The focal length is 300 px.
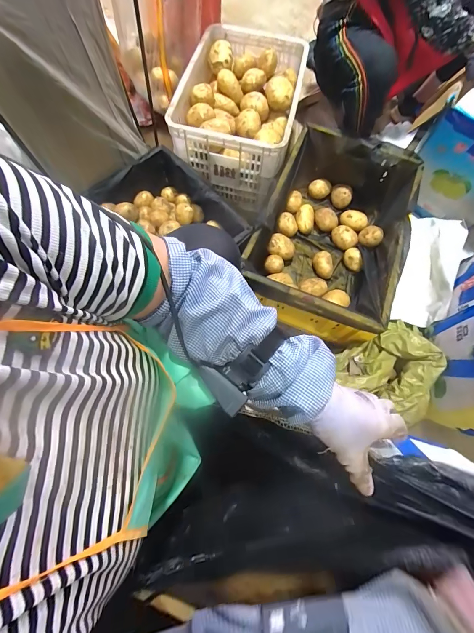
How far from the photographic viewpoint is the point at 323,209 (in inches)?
39.32

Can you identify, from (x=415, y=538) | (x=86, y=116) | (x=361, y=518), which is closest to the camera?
(x=415, y=538)

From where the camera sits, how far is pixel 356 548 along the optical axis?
376 millimetres

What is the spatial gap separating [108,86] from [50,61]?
6.54 inches

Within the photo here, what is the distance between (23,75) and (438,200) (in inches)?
45.99

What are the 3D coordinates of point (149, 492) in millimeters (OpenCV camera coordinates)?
(-92, 183, 339)

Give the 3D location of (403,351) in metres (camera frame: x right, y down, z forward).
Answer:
(0.427, 0.084, 0.777)

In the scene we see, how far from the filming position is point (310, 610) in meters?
0.275

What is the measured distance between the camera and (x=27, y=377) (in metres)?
0.206

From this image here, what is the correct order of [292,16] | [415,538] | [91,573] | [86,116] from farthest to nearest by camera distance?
[292,16]
[86,116]
[415,538]
[91,573]

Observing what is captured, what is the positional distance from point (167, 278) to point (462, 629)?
16.42 inches

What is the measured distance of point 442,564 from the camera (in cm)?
32.2

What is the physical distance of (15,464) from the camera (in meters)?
0.199

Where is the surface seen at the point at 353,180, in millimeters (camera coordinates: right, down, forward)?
(417, -488, 1030)

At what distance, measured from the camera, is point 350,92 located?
2.734 feet

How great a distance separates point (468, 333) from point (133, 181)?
960mm

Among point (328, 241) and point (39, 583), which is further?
point (328, 241)

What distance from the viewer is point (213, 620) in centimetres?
29.7

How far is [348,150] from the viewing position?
92.1 centimetres

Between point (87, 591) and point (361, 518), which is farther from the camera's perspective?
point (361, 518)

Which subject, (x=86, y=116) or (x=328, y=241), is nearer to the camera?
(x=86, y=116)

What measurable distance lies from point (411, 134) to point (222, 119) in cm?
84.8

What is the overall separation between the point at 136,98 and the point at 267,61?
0.558 meters
